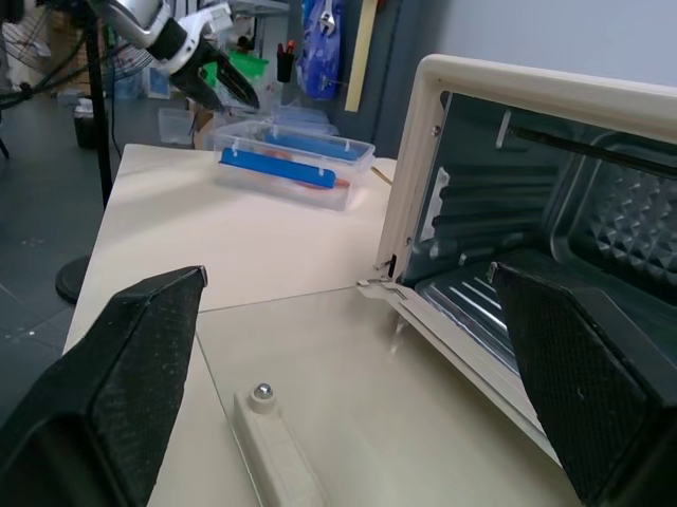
**From this vantage point, how far off is pixel (628, 399), in metres? Return JSON.**
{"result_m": 0.058}

**What's the depth to pixel (207, 32), in metres? Return JSON.**
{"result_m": 0.467}

**Which is further off, pixel (661, 448) or pixel (115, 270)? Return JSON.**
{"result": "pixel (115, 270)"}

**Quick check: how far is pixel (661, 448) from pixel (115, 270), in metres? Return JSON.**
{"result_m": 0.363}

**Now determine: pixel (556, 356) or pixel (624, 118), which is farther from the camera? Return JSON.**
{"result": "pixel (624, 118)"}

**How far from the camera would you say pixel (194, 64) is, in metres? Return JSON.**
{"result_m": 0.464}

**What is the Euclidean distance between pixel (628, 399) and pixel (556, 356), in metres? Return JSON.**
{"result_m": 0.016}

